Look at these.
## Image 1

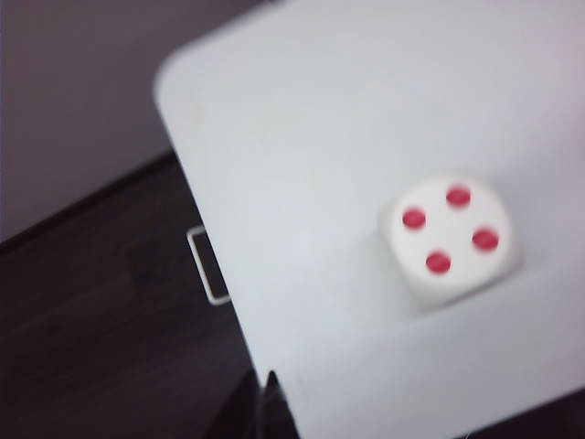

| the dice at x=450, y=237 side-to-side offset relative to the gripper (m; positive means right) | +0.11 |
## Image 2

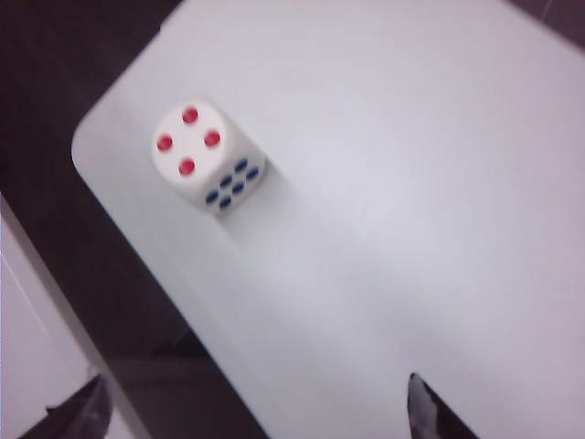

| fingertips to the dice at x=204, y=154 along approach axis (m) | 0.28 |
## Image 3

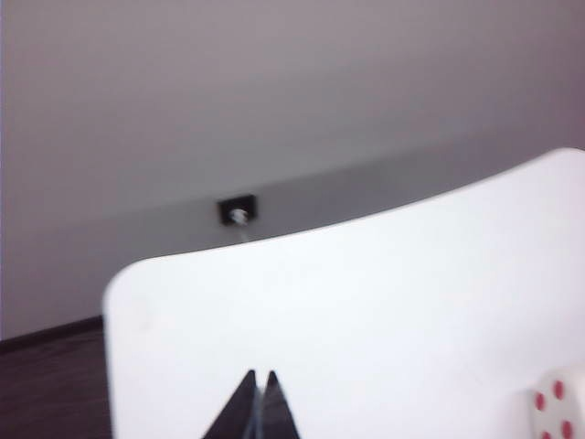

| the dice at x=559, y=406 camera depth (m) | 0.35 |
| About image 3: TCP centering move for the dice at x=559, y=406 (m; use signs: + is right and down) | [+0.22, +0.22] |
